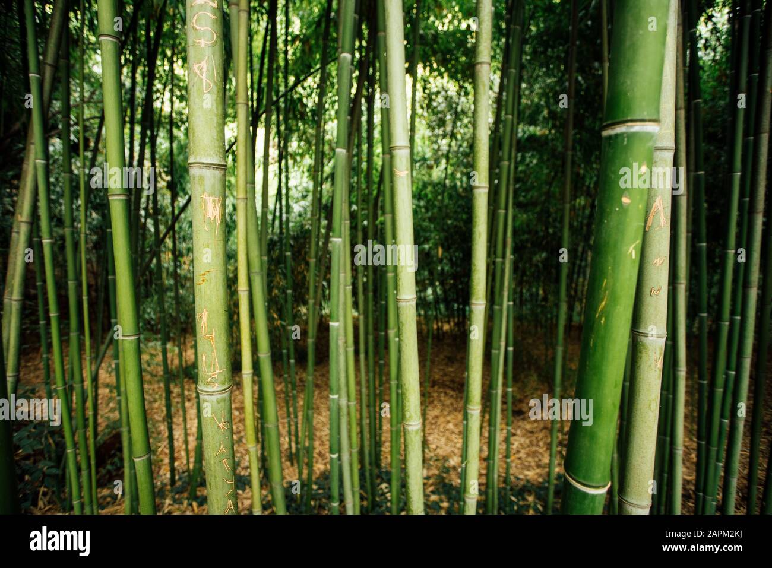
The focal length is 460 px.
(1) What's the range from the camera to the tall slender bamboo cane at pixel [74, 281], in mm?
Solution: About 1598 millimeters
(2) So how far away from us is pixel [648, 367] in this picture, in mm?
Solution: About 921 millimeters
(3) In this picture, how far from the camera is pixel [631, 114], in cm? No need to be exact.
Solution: About 78 centimeters
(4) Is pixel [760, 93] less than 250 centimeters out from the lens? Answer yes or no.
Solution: Yes
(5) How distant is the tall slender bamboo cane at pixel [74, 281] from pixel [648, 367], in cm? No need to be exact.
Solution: About 176 centimeters
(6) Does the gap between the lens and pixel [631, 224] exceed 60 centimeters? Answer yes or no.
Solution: Yes
